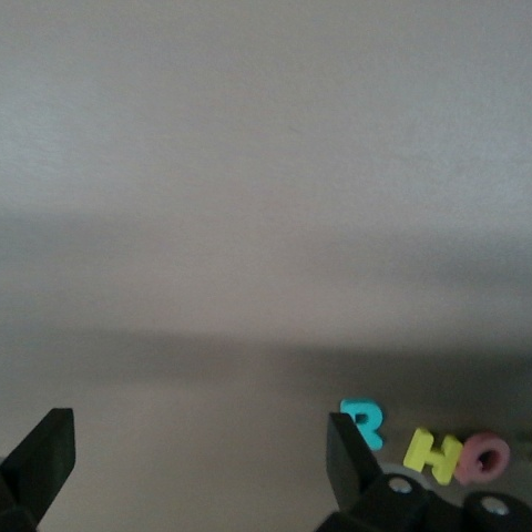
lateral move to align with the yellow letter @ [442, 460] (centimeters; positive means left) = -15.0
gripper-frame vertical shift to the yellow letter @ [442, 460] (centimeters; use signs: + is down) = 7.1
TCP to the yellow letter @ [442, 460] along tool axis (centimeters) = 10.8
